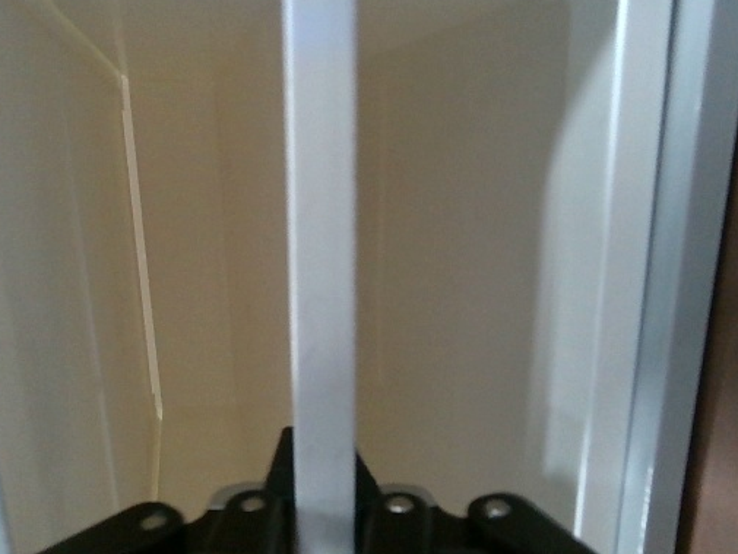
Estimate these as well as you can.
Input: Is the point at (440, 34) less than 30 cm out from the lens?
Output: Yes.
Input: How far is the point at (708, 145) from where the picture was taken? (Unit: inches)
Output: 4.7 in.
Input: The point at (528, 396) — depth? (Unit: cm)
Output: 17.7 cm.
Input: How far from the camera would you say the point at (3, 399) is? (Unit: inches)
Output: 4.1 in.
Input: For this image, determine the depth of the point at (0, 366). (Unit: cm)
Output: 10.3 cm.
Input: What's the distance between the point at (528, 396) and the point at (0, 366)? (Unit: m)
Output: 0.140 m.
